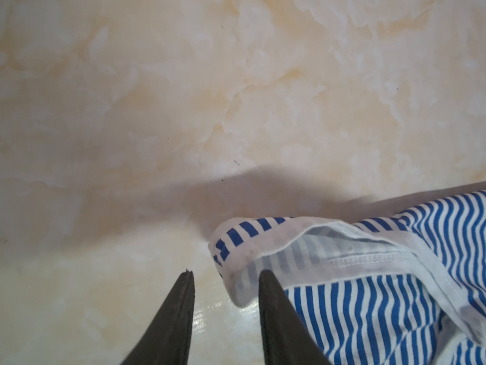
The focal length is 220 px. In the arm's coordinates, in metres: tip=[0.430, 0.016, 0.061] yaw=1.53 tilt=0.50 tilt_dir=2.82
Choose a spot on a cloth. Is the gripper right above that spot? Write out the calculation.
Cloth: pixel (412, 287)
Spot straight below the gripper: (212, 249)
Offset right in the image ≈ 0.150 m
Offset up in the image ≈ -0.035 m
Image right, in the arm's axes = (cos(yaw), sin(yaw)) = (cos(1.53), sin(1.53)) = (0.041, 0.999)
Image up, in the arm's axes = (-sin(yaw), cos(yaw)) = (-0.999, 0.041)
Move = offset right × image right + offset up × image up = 0.150 × (0.041, 0.999) + (-0.035) × (-0.999, 0.041) = (0.041, 0.148) m
Target = tip + move = (0.430, 0.016) + (0.041, 0.148) = (0.471, 0.164) m
Distance to move = √(0.041² + 0.148²) = 0.154 m
Lined up (within 0.02 m)? 0.154 ≥ 0.02, so no
